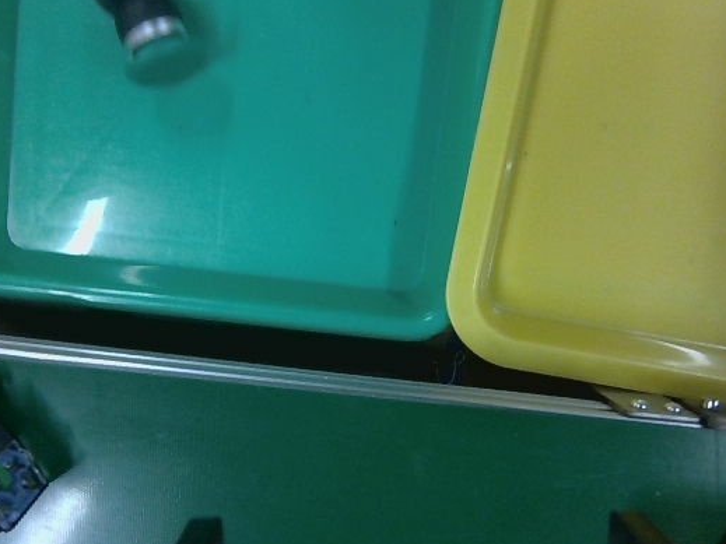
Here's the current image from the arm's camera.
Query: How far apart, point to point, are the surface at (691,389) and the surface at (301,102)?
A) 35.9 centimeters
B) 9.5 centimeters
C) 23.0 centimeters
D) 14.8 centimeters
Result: C
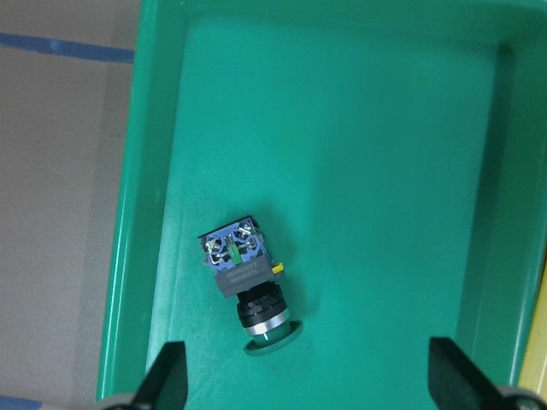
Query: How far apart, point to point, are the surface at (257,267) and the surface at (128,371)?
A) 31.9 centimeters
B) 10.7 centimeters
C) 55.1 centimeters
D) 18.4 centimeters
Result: B
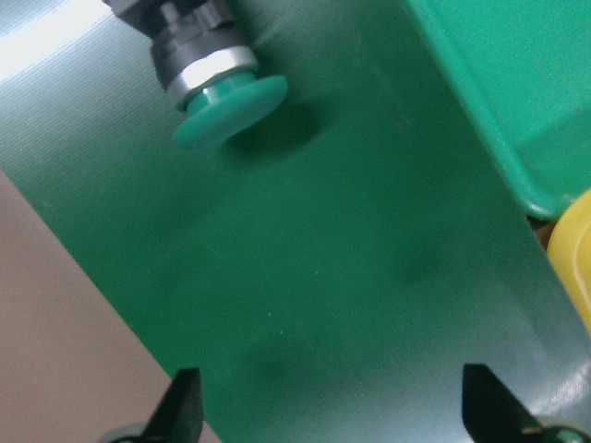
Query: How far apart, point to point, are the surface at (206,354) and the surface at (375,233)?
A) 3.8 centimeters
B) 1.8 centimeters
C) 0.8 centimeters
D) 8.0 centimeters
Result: D
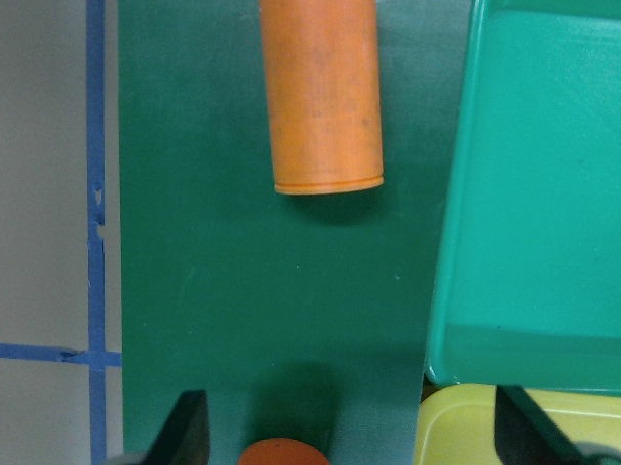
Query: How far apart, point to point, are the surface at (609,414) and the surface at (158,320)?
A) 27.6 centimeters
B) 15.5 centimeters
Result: A
